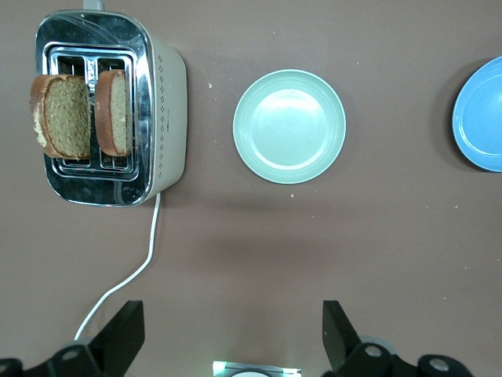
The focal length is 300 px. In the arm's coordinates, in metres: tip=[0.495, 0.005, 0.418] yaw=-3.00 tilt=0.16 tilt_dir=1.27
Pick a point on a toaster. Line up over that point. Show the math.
Toaster: at (166, 118)
Where the gripper would land: (263, 173)
Error right in the picture ≈ -0.135 m
Error up in the picture ≈ 0.102 m
Picture right, in the arm's axes = (cos(yaw), sin(yaw)) = (cos(-3.00), sin(-3.00)) = (-0.990, -0.141)
Picture up, in the arm's axes = (-sin(yaw), cos(yaw)) = (0.141, -0.990)
Move = error right × picture right + error up × picture up = -0.135 × (-0.990, -0.141) + 0.102 × (0.141, -0.990) = (0.148, -0.082) m
Goal = tip + move = (0.495, 0.005) + (0.148, -0.082) = (0.643, -0.077) m
Length of the move = √(0.148² + (-0.082)²) = 0.169 m
Lined up before moving (within 0.02 m)? 0.169 ≥ 0.02, so no
